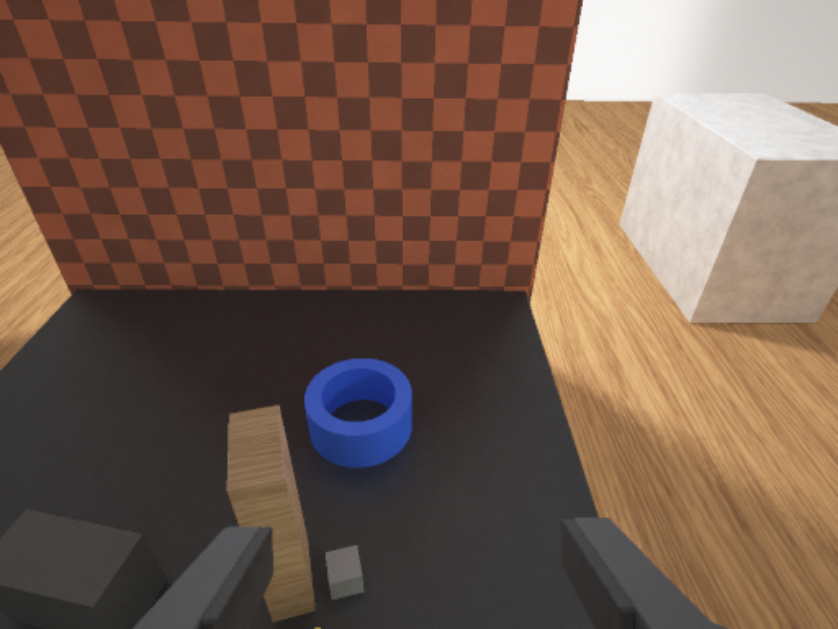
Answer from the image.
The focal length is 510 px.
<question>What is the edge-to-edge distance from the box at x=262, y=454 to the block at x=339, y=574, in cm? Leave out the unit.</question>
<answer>1.3</answer>
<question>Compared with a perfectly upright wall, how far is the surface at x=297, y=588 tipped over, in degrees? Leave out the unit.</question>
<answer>0</answer>
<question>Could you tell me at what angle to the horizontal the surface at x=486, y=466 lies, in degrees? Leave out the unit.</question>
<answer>0</answer>
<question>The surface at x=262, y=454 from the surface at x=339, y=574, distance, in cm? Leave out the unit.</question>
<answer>14.9</answer>
